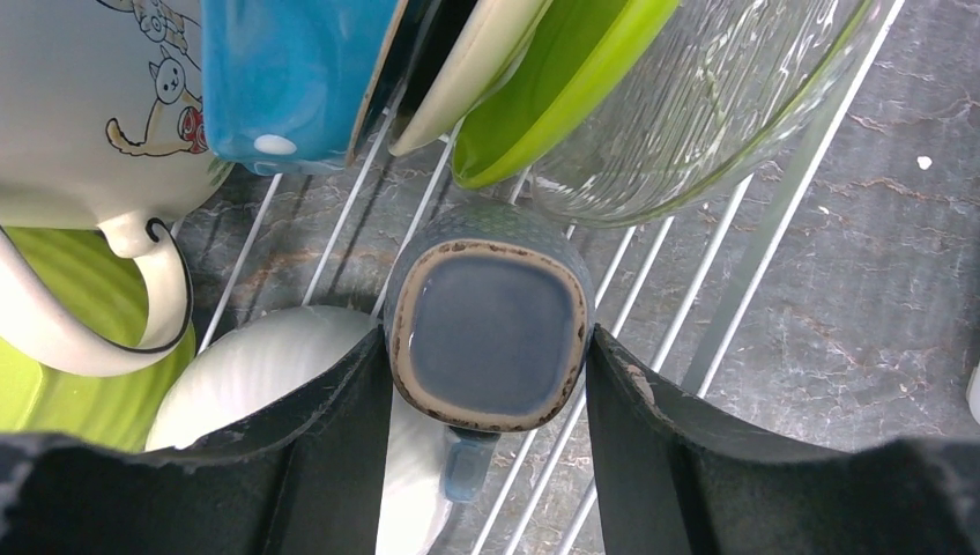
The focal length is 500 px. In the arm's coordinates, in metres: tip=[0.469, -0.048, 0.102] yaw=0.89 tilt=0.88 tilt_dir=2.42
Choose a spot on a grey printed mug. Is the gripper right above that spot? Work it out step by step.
Grey printed mug: pixel (488, 311)
Going straight down, the gripper lands at: (491, 341)
Offset right in the image ≈ -0.002 m
Offset up in the image ≈ 0.011 m
Image right, in the arm's axes = (cos(yaw), sin(yaw)) = (cos(0.89), sin(0.89)) = (0.629, 0.777)
Image up, in the arm's axes = (-sin(yaw), cos(yaw)) = (-0.777, 0.629)
Move = offset right · image right + offset up · image up = -0.002 · (0.629, 0.777) + 0.011 · (-0.777, 0.629) = (-0.010, 0.005) m
Goal = tip + move = (0.469, -0.048) + (-0.010, 0.005) = (0.459, -0.043) m
Distance to move = √((-0.010)² + 0.005²) = 0.011 m
Lined up (within 0.02 m)? 0.011 < 0.02, so yes
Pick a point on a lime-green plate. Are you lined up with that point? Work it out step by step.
Lime-green plate: pixel (593, 35)
Going straight down, the gripper lands at: (491, 341)
Offset right in the image ≈ 0.020 m
Offset up in the image ≈ 0.069 m
Image right, in the arm's axes = (cos(yaw), sin(yaw)) = (cos(0.89), sin(0.89)) = (0.629, 0.777)
Image up, in the arm's axes = (-sin(yaw), cos(yaw)) = (-0.777, 0.629)
Move = offset right · image right + offset up · image up = 0.020 · (0.629, 0.777) + 0.069 · (-0.777, 0.629) = (-0.041, 0.059) m
Goal = tip + move = (0.469, -0.048) + (-0.041, 0.059) = (0.428, 0.011) m
Distance to move = √((-0.041)² + 0.059²) = 0.072 m
Lined up (within 0.02 m)? 0.072 ≥ 0.02, so no
